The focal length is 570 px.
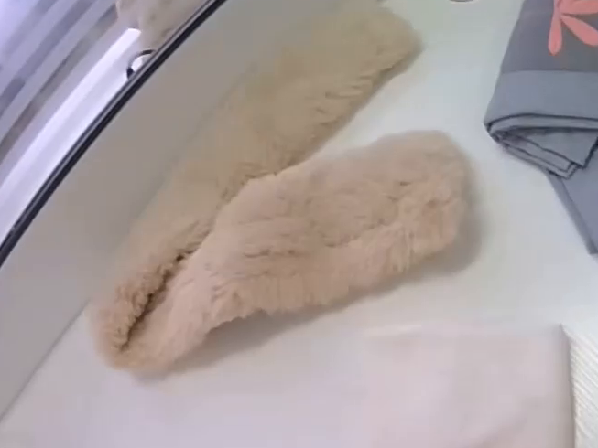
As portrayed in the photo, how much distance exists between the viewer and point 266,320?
1.532 feet

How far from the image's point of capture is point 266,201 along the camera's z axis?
1.572 feet

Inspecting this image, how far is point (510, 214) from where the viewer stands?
402mm

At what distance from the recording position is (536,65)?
40.0 cm

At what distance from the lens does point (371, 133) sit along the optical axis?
497 millimetres
